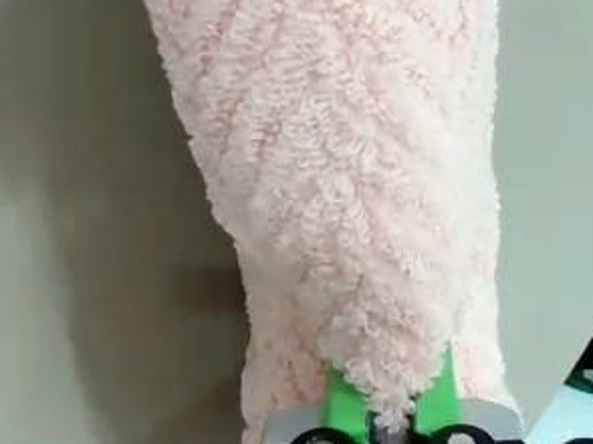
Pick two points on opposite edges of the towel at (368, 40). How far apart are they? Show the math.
Real size ≈ 6.0 cm
Endpoints: (173, 87), (495, 10)
Apparent size = √((495 - 173)² + (87 - 10)²) = 331 px
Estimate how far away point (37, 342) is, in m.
0.183
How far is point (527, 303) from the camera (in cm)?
50.4
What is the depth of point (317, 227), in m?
0.123
